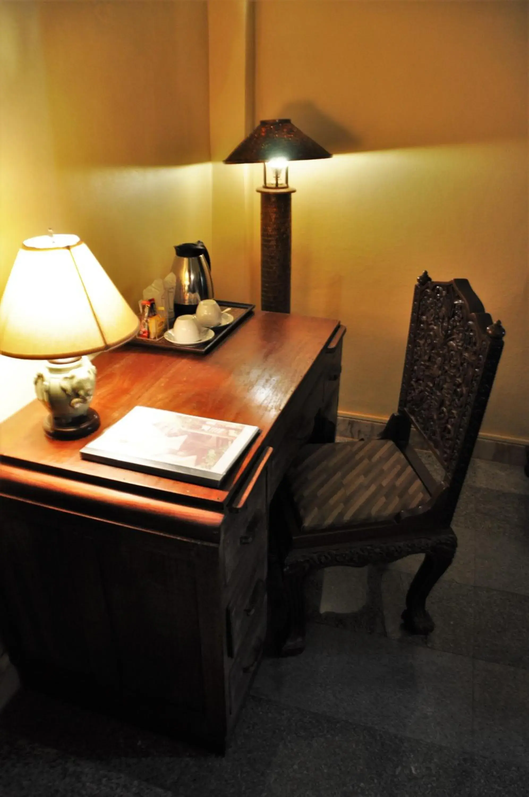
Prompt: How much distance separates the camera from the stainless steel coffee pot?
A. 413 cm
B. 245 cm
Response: B. 245 cm

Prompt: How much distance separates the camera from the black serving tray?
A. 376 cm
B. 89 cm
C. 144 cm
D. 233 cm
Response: D. 233 cm

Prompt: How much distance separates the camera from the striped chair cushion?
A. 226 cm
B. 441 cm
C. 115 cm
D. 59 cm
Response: A. 226 cm

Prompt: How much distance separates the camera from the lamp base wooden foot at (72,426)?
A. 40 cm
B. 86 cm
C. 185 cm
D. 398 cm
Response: C. 185 cm

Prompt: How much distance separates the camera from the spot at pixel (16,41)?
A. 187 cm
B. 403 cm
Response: A. 187 cm

